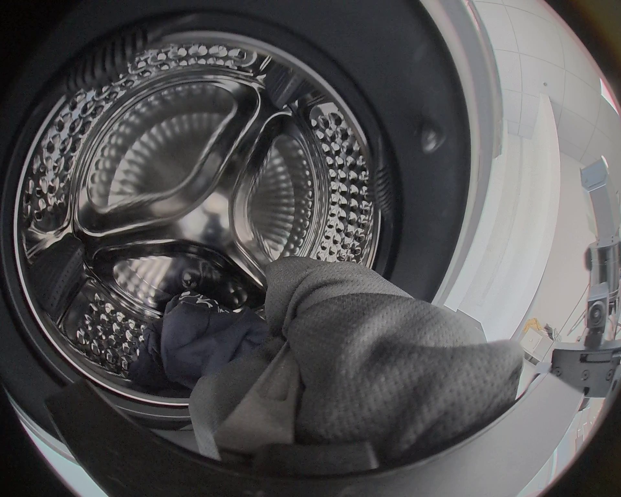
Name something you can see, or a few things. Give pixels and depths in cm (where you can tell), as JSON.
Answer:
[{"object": "drum", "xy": [161, 149]}, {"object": "navy garment", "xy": [194, 337], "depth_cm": 17.9}]

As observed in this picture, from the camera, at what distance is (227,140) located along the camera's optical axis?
0.746 feet

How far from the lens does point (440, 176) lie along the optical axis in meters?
0.075

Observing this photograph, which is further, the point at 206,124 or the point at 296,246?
the point at 296,246

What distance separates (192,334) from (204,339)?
0.021 meters

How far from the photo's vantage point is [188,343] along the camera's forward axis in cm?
17.2

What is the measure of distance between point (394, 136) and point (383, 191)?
4.2 centimetres

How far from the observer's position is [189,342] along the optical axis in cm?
17.4

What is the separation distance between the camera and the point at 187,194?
0.215 m

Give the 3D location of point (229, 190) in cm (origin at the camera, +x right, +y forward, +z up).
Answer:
(-13.2, 24.9, 9.3)

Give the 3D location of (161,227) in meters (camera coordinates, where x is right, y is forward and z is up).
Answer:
(-0.237, 0.212, 0.032)

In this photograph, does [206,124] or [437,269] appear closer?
[437,269]

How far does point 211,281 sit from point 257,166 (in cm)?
25.9

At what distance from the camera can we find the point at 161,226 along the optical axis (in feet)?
0.692

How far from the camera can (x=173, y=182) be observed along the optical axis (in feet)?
0.661

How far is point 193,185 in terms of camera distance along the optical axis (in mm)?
216

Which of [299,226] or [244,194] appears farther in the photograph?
[299,226]

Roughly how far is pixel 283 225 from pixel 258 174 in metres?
0.123
